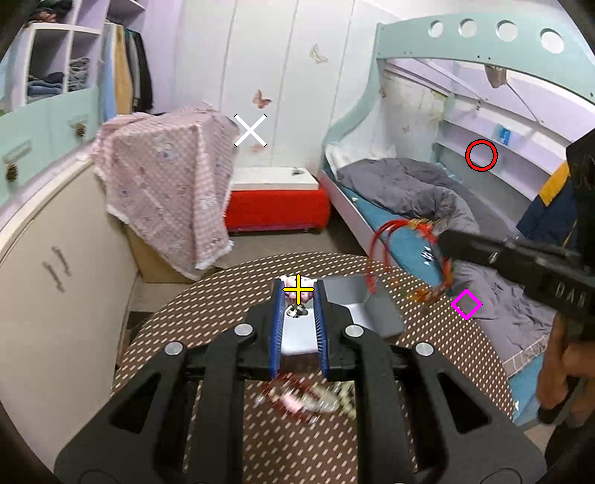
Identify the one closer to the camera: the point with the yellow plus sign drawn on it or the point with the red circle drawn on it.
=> point with the yellow plus sign drawn on it
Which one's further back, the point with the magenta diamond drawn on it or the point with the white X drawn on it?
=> point with the white X drawn on it
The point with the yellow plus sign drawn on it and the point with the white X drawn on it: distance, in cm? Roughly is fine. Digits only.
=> 153
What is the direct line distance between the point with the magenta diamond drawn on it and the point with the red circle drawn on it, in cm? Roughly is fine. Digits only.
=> 143
